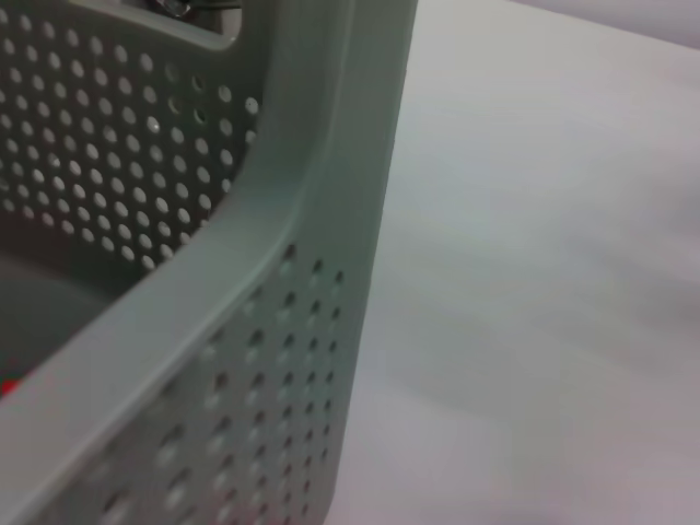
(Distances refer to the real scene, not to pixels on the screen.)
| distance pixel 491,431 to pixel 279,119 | 20 cm |
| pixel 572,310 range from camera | 31 cm |
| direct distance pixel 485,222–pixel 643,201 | 10 cm |
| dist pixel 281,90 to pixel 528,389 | 22 cm |
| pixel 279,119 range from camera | 8 cm |
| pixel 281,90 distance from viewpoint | 8 cm |
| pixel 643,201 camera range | 38 cm |
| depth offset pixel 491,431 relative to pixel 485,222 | -10 cm |
